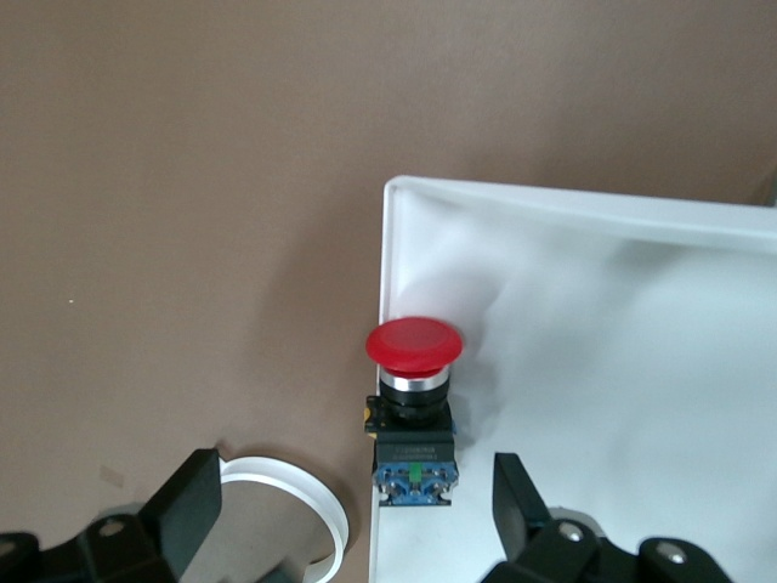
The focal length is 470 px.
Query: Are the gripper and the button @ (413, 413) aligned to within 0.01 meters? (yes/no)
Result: no
